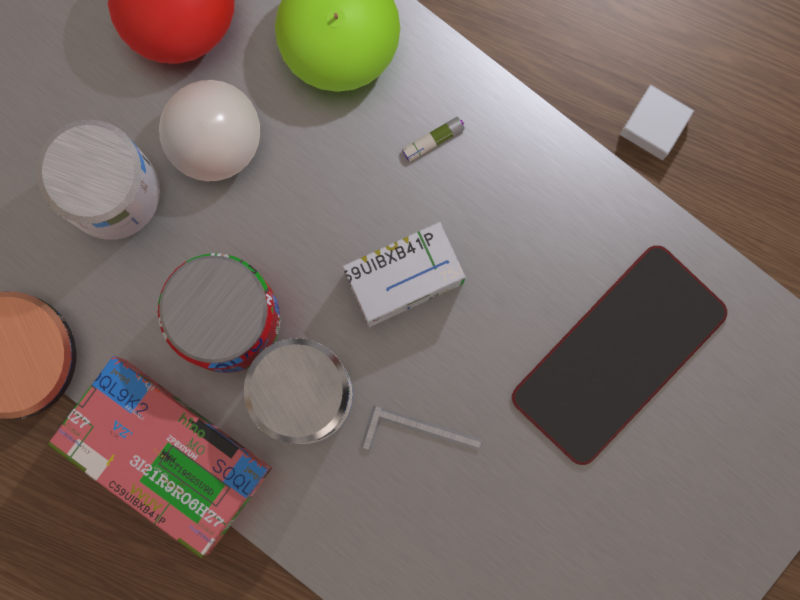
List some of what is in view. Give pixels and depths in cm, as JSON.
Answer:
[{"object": "can", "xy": [298, 391], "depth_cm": 144.5}, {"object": "box", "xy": [160, 456], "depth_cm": 149.0}]

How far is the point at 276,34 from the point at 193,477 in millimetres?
299

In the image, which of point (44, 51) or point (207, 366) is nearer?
point (207, 366)

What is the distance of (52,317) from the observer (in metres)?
1.535

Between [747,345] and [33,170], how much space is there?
50.0 cm

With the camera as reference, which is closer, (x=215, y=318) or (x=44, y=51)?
(x=215, y=318)

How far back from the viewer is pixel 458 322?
157.0 cm

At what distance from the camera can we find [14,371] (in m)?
1.532

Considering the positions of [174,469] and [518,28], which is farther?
[518,28]

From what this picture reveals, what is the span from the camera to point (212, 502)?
4.882 ft

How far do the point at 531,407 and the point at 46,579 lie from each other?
34.7 cm

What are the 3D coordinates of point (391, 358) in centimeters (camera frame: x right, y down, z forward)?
(-0.6, 4.0, 156.8)

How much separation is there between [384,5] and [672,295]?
27.5 centimetres

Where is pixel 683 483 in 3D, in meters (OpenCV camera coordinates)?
(0.192, 0.124, 1.563)

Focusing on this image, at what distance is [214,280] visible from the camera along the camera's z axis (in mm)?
1451

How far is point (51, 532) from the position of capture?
61.54 inches

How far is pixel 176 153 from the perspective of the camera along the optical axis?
1.523 m

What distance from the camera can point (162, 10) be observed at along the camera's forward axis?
150.6 centimetres
